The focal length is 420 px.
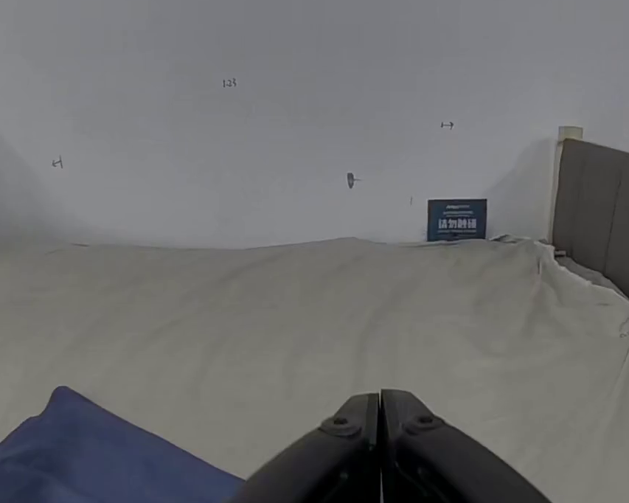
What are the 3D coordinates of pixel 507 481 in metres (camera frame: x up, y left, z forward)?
(-0.043, -0.033, 0.063)

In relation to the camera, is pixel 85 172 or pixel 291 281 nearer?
pixel 291 281

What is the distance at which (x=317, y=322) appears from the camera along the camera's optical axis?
2.498 feet

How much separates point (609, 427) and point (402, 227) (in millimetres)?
842

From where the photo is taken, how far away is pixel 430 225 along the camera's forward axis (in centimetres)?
117.5

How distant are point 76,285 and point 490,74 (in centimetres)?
121.3

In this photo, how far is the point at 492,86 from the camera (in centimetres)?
102.0

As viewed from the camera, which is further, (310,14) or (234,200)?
(234,200)

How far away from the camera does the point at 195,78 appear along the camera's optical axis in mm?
1106

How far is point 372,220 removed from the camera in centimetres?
118.9

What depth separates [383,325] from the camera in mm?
733

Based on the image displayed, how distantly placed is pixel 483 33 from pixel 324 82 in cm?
46.4

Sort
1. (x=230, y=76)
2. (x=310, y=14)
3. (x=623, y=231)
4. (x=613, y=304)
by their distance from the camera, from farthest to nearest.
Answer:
(x=230, y=76) > (x=310, y=14) > (x=623, y=231) > (x=613, y=304)

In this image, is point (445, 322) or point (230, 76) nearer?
point (445, 322)

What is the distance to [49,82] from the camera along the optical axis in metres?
1.15

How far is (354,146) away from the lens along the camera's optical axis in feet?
3.69

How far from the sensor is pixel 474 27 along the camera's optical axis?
969mm

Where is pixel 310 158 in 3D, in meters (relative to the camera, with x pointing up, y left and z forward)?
(0.256, 0.016, 1.150)

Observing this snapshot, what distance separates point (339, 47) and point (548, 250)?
75.5 centimetres

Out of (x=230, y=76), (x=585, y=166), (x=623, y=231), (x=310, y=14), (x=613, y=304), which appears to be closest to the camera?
(x=613, y=304)

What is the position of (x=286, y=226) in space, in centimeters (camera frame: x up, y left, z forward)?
(7.1, 8.3, 122.2)

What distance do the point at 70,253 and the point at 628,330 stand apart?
141.6cm

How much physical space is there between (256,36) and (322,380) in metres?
0.91
